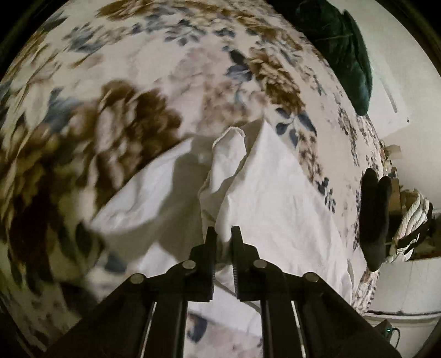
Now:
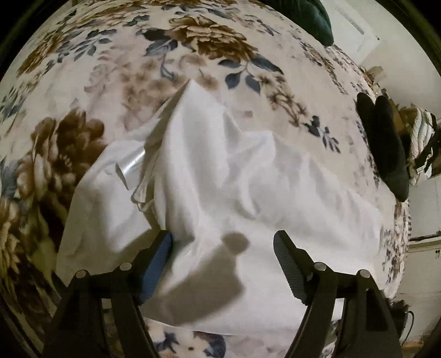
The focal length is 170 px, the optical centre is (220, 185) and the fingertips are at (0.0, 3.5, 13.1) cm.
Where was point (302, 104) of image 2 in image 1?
[321, 165]
